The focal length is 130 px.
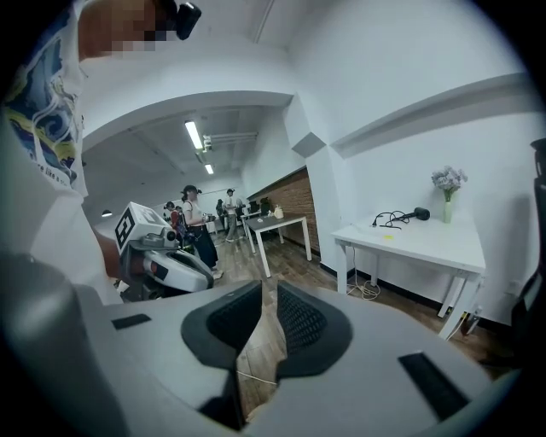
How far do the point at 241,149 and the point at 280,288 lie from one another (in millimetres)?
5361

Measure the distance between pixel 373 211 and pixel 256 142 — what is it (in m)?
3.58

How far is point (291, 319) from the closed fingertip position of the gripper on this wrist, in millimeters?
41

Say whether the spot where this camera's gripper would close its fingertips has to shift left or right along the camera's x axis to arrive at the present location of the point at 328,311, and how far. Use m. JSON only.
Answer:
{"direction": "right", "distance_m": 0.038}

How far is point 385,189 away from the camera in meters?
0.91

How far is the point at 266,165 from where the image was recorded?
3.14 meters

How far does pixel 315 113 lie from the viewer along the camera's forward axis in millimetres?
1140

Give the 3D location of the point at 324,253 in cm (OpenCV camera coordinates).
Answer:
(69.1, 51.3, 163.4)

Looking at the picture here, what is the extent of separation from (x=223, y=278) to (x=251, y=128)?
3946mm

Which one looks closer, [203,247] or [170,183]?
[203,247]

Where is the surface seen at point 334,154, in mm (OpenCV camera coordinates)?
(652, -657, 1217)

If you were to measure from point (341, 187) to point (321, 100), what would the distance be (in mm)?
1015

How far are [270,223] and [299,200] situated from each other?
0.84 meters

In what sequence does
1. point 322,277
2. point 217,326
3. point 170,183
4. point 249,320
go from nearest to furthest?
1. point 217,326
2. point 249,320
3. point 322,277
4. point 170,183

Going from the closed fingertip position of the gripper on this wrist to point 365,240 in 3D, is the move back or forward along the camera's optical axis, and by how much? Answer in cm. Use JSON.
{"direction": "forward", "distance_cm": 50.1}

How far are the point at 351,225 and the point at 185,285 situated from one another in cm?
104.0

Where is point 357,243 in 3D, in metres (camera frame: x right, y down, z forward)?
(0.499, 0.166, 0.682)

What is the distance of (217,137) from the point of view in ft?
9.78

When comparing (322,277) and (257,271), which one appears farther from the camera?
(257,271)

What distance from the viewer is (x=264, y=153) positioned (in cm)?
309.7

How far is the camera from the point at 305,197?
2.21 m

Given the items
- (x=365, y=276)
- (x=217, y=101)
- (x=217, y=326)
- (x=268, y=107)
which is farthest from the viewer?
(x=268, y=107)

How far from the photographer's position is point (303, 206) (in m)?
2.34

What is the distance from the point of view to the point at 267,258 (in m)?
2.49

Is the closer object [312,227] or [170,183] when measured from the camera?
[312,227]

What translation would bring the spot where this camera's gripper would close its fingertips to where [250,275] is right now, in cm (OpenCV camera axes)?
(-36.6, 91.0, 185.8)

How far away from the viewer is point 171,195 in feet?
15.57
